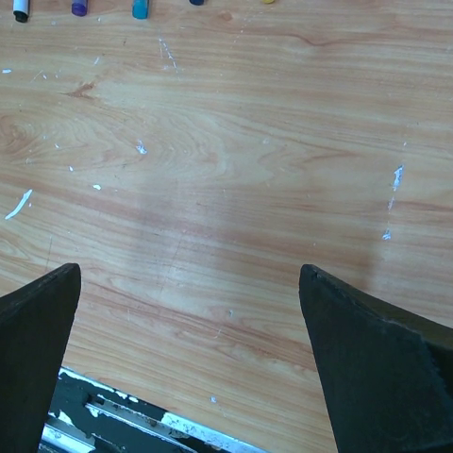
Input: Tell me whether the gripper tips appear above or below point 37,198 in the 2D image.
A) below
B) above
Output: A
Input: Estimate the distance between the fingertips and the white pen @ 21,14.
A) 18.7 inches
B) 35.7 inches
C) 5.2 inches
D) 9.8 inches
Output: D
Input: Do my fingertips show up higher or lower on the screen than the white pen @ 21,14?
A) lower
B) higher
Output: A
